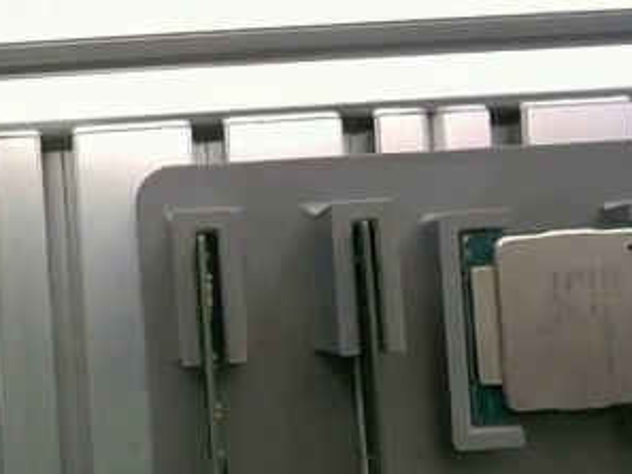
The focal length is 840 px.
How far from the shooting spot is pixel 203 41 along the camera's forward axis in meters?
0.226

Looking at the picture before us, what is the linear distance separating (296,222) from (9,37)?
3.54 inches

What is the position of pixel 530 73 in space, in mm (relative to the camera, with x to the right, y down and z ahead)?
(57, -43, 239)

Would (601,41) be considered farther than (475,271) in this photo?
Yes

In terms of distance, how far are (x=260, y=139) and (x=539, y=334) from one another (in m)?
0.085

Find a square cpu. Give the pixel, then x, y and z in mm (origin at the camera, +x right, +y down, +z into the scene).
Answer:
[571, 322], at (61, 21, 211)

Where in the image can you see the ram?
[213, 417]

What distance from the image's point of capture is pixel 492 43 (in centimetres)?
24.6

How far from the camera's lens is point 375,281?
195 millimetres

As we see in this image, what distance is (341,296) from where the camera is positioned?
19.4cm

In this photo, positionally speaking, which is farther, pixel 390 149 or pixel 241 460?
pixel 390 149

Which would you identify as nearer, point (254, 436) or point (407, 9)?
point (254, 436)

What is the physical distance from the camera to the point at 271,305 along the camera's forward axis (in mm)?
213

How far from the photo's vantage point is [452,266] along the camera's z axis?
0.690 ft

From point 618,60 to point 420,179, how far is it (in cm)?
6.7

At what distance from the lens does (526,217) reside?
22.6 centimetres

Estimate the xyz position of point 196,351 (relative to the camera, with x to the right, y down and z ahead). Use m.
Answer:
(-0.028, 0.027, 0.190)

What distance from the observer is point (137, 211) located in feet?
0.694

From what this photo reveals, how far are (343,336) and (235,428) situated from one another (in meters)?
0.039
